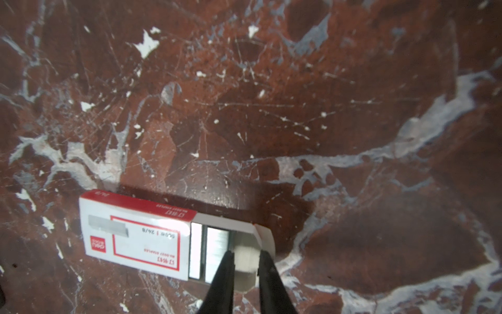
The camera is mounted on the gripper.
Facing the same way as the lens, would the staple box located at (x=135, y=233) be off to your left or right? -> left
Suppose the image is cut down the middle and the two halves trade places. Would the part of the staple box located at (x=135, y=233) then sit in the left-hand half? -> no
